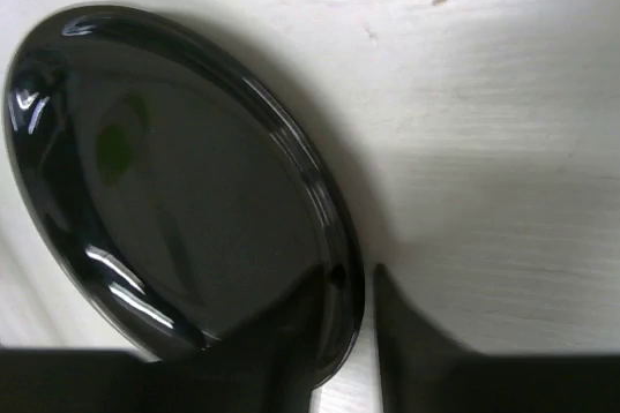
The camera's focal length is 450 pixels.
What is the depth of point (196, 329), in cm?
19.3
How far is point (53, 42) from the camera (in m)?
0.146
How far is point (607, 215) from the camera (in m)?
0.110
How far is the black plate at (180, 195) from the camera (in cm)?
15.2
